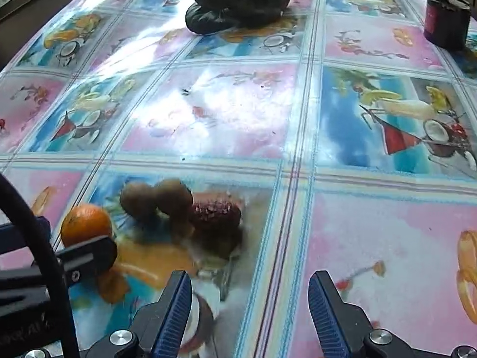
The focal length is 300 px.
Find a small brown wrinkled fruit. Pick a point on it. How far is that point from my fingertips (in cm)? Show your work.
Where the fingertips would meet: at (247, 286), depth ≈ 12.9 cm
Small brown wrinkled fruit: at (217, 216), depth ≈ 15.6 cm
Ahead = object depth - fingertip depth = 15.6 - 12.9 = 2.7 cm
Right of the fingertips ≈ -1.6 cm
Down from the fingertips ≈ -3.0 cm
Straight-line distance = √(ahead² + right² + down²) = √(2.7² + (-1.6)² + (-3.0)²) = 4.3 cm
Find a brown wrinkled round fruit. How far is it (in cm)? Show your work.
Position in the image: (173, 196)
Opposite edges: (171, 178), (177, 217)
Apparent size = √((177 - 171)² + (217 - 178)²) = 39 px
Real size ≈ 2.2 cm
Depth = focal length × real size / apparent size = 300 × 2.2 / 39 = 16.9 cm
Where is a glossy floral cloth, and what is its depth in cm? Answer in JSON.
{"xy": [378, 158], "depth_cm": 17.9}
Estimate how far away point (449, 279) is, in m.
0.126
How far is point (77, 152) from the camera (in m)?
0.234
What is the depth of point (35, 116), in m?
0.305
